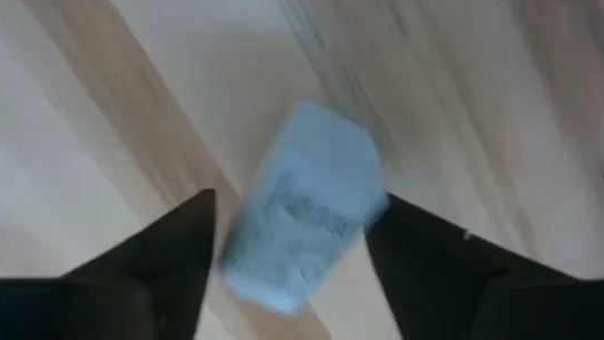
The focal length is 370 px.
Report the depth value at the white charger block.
88 mm

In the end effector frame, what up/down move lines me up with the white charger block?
up: 12 mm

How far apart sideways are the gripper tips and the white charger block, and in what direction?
right: 4 mm

